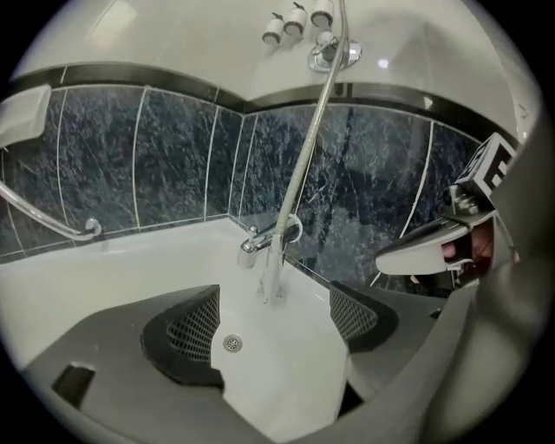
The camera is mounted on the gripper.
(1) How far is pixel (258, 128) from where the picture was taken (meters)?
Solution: 0.375 meters
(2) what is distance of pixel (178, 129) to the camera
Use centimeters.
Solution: 28.4 centimeters
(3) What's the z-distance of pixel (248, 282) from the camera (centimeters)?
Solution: 31.3 centimeters
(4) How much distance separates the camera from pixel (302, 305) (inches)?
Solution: 10.5 inches
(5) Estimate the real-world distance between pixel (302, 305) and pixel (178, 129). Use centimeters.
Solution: 57.0 centimeters
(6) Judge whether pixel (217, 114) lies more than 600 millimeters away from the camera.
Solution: no
